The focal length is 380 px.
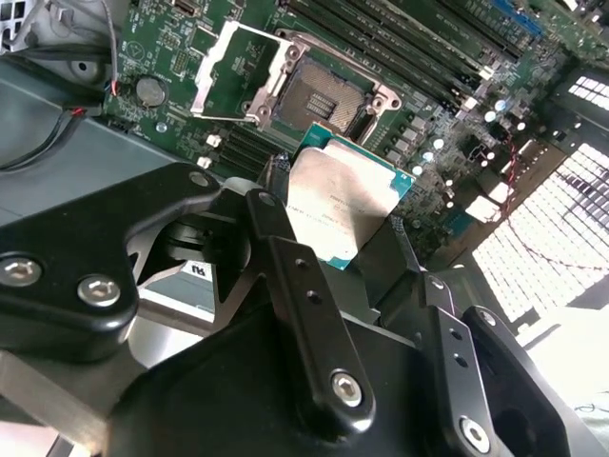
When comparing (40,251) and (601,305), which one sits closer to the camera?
(40,251)

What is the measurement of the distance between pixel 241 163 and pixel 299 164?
0.172 meters

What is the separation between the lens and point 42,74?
0.933 ft

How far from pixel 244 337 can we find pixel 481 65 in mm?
259

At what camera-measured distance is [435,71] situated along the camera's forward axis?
0.262m

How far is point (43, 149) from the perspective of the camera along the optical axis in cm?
22.7

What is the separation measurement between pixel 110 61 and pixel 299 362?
11.35 inches

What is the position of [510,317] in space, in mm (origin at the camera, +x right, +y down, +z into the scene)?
(139, 62, 250)

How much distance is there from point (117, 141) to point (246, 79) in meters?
0.108

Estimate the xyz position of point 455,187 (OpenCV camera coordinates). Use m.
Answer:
(0.128, -0.032, 0.317)

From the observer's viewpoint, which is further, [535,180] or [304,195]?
[535,180]

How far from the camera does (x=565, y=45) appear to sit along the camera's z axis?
9.35 inches

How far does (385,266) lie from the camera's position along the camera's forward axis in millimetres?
144

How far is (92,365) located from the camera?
62mm

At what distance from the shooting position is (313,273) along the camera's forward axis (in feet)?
0.290

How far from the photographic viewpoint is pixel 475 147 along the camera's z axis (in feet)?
0.945

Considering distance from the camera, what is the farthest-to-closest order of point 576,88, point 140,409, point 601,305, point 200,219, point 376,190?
point 576,88 → point 601,305 → point 376,190 → point 200,219 → point 140,409

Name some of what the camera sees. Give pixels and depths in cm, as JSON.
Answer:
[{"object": "cpu cover", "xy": [233, 71], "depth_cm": 26.7}]
